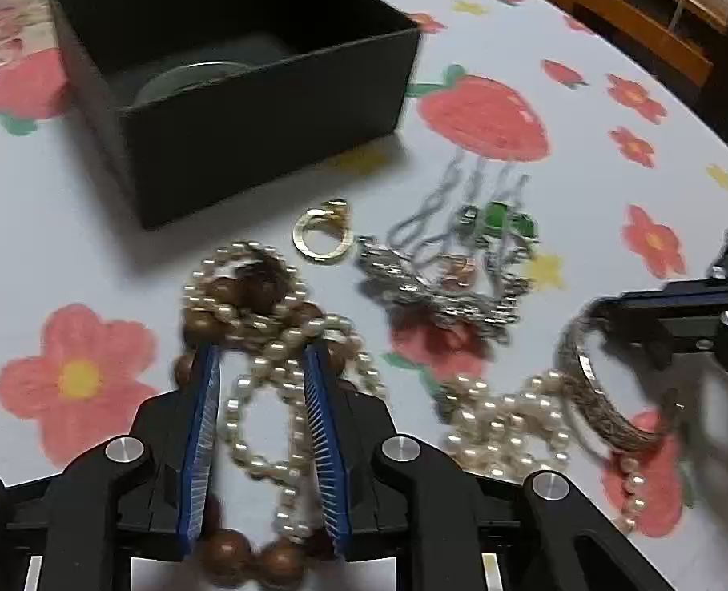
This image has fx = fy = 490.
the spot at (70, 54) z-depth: 0.159 m.
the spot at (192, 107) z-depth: 0.137 m.
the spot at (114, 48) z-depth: 0.206 m.
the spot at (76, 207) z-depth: 0.168 m.
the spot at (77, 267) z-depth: 0.155 m.
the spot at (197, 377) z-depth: 0.106 m.
